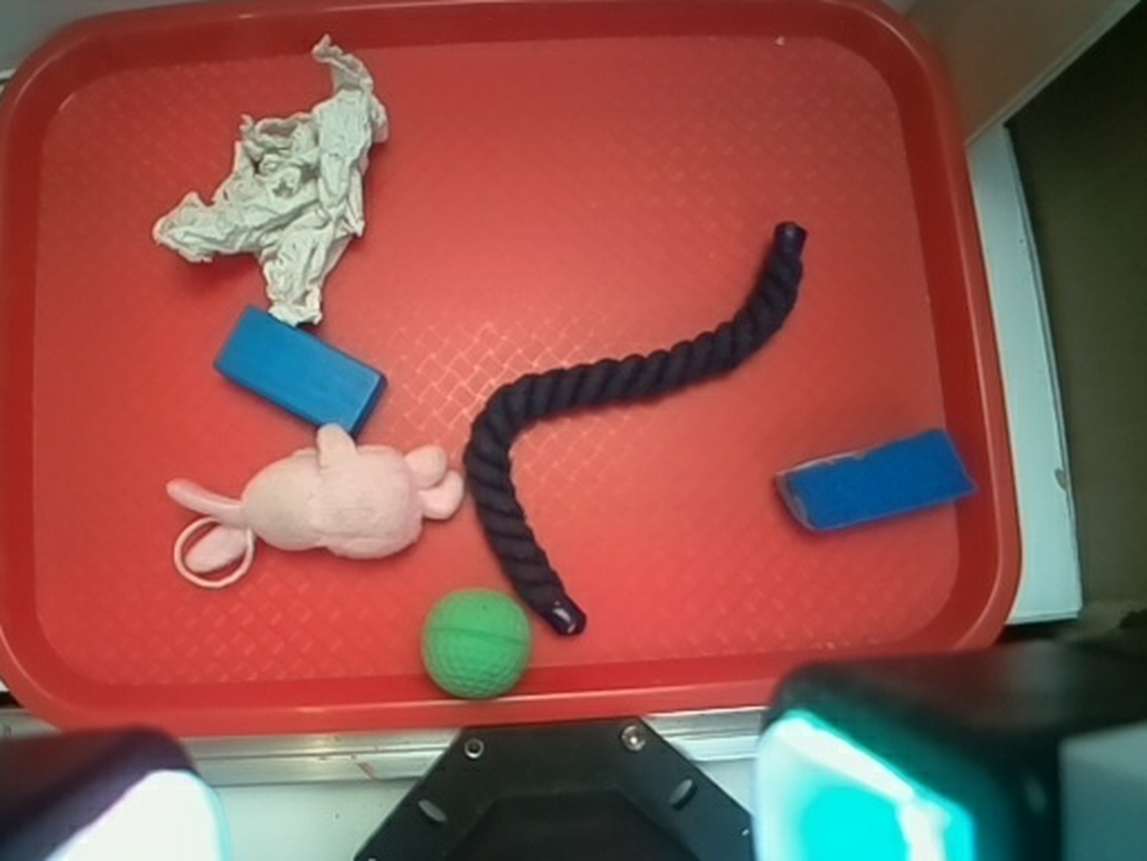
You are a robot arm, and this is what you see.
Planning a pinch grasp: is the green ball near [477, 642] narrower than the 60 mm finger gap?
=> yes
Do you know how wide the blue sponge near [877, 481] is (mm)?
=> 26 mm
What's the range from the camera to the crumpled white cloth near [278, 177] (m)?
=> 0.272 m
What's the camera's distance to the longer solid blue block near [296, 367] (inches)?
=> 10.7 in
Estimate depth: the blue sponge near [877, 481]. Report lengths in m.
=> 0.268 m
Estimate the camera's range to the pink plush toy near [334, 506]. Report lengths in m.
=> 0.253 m
